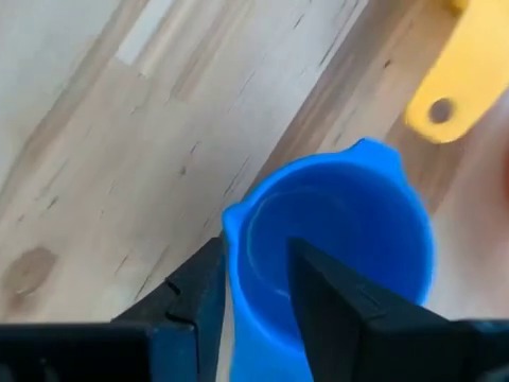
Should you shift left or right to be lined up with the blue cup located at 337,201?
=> right
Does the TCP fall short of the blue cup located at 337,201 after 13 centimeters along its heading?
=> no
